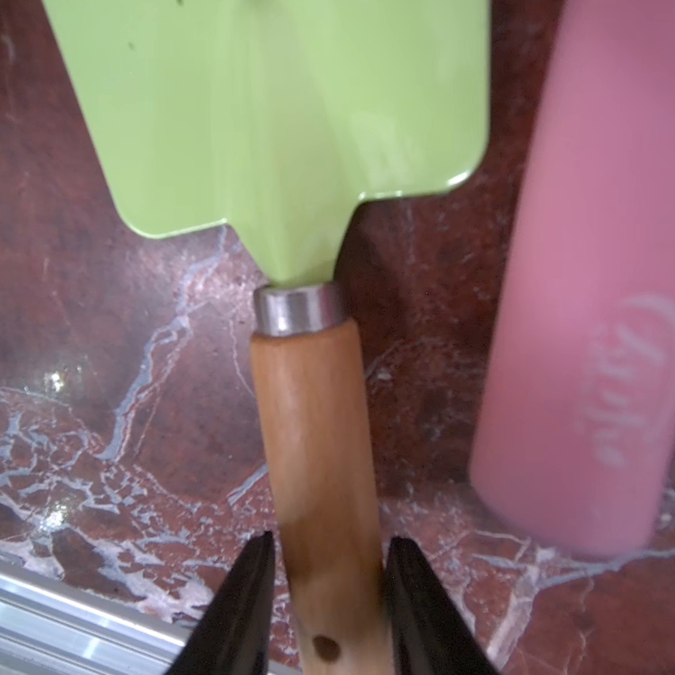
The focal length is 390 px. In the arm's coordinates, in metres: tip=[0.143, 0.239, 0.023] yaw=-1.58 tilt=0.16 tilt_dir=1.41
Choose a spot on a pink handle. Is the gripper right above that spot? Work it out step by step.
Pink handle: at (626, 252)
Spot straight below the gripper: (331, 553)
Offset right in the image ≈ 0.037 m
Offset up in the image ≈ 0.074 m
Image right, in the arm's axes = (cos(yaw), sin(yaw)) = (cos(-1.58), sin(-1.58)) = (-0.009, -1.000)
Image up, in the arm's axes = (-sin(yaw), cos(yaw)) = (1.000, -0.009)
Move = offset right × image right + offset up × image up = 0.037 × (-0.009, -1.000) + 0.074 × (1.000, -0.009) = (0.074, -0.038) m
New position = tip + move = (0.143, 0.239) + (0.074, -0.038) = (0.217, 0.201) m
Distance to move = √(0.074² + (-0.038)²) = 0.083 m
Lined up (within 0.02 m)? 0.083 ≥ 0.02, so no
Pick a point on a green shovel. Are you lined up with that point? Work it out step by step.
Green shovel: at (285, 103)
Spot straight below the gripper: (331, 553)
Offset right in the image ≈ -0.011 m
Offset up in the image ≈ 0.091 m
Image right, in the arm's axes = (cos(yaw), sin(yaw)) = (cos(-1.58), sin(-1.58)) = (-0.009, -1.000)
Image up, in the arm's axes = (-sin(yaw), cos(yaw)) = (1.000, -0.009)
Move = offset right × image right + offset up × image up = -0.011 × (-0.009, -1.000) + 0.091 × (1.000, -0.009) = (0.091, 0.010) m
New position = tip + move = (0.143, 0.239) + (0.091, 0.010) = (0.234, 0.249) m
Distance to move = √(0.091² + 0.010²) = 0.092 m
Lined up (within 0.02 m)? 0.092 ≥ 0.02, so no
